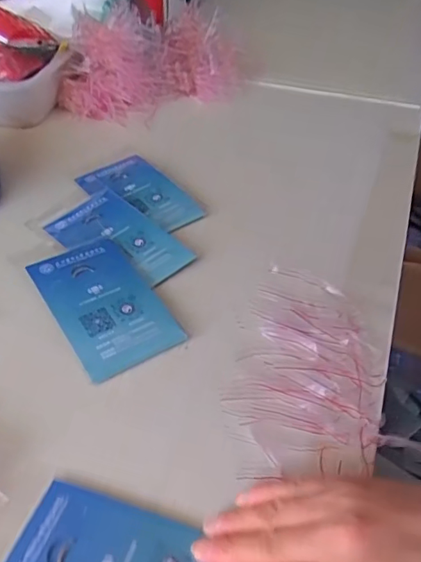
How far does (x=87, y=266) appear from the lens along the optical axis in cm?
43.8

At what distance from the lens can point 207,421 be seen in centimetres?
34.0

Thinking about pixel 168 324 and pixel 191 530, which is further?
pixel 168 324

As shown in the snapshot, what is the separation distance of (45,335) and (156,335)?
0.08 m

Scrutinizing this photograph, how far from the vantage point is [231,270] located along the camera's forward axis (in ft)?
1.48

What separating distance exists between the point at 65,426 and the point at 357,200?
2.264 ft

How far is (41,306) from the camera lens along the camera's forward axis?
1.319ft

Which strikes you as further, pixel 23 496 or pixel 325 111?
pixel 325 111

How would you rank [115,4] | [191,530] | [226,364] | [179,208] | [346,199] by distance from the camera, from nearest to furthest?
[191,530], [226,364], [179,208], [115,4], [346,199]

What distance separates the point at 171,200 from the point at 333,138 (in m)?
0.36

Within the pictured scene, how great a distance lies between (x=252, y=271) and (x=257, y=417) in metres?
0.14

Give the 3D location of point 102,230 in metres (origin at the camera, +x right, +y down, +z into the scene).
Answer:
(-0.101, -0.046, 0.478)

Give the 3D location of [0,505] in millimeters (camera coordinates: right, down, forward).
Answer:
(-125, 133, 290)

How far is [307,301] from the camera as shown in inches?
16.83

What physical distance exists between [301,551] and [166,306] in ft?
0.72

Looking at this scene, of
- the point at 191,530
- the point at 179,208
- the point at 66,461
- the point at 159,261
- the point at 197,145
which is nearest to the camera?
the point at 191,530

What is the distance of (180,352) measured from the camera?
0.39 metres

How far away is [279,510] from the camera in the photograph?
26.9 centimetres

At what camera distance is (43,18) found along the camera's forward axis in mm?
700

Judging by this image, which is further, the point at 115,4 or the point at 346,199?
the point at 346,199

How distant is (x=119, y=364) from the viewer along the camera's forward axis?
376 millimetres

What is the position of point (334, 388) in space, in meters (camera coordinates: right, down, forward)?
(0.088, 0.077, 0.364)

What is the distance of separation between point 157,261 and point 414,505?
0.28 m
